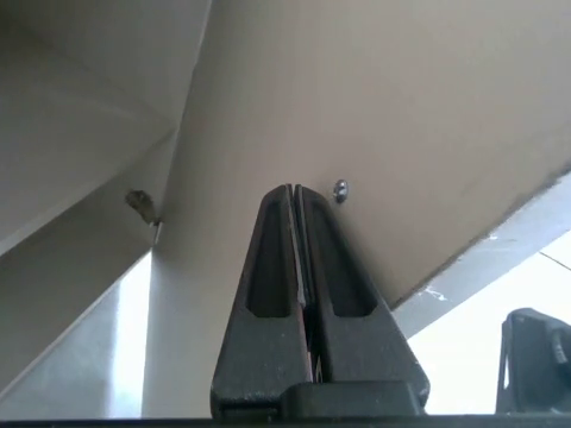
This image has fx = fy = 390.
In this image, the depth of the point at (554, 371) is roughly 16 in.
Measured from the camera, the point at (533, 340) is 17 in away.
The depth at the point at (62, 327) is 21 in.
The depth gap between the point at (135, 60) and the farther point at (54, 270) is 5 in.
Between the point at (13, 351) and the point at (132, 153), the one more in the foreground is the point at (132, 153).
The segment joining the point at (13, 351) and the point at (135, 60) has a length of 17 in.
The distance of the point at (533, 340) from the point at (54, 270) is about 26 in.
